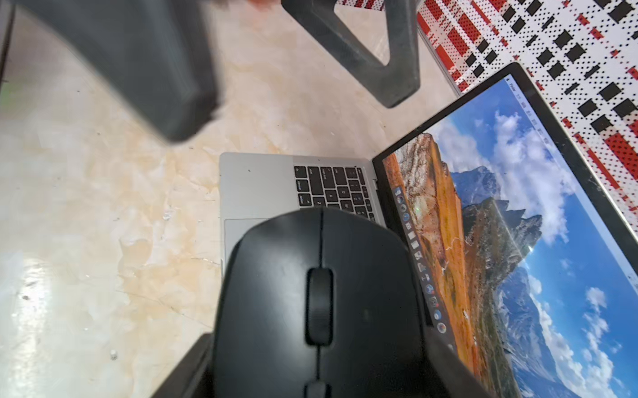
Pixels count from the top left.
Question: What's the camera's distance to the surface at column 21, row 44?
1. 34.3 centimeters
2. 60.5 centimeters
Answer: 1.

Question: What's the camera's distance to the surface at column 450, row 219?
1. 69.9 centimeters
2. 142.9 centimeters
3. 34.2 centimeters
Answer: 3.

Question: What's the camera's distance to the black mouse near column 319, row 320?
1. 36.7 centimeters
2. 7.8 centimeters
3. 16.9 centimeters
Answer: 2.

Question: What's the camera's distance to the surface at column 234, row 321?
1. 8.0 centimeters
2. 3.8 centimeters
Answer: 1.

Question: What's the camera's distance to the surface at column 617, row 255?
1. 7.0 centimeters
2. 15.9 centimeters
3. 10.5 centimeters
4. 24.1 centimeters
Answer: 4.

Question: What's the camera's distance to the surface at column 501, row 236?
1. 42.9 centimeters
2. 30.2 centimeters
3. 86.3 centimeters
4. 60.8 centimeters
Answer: 2.

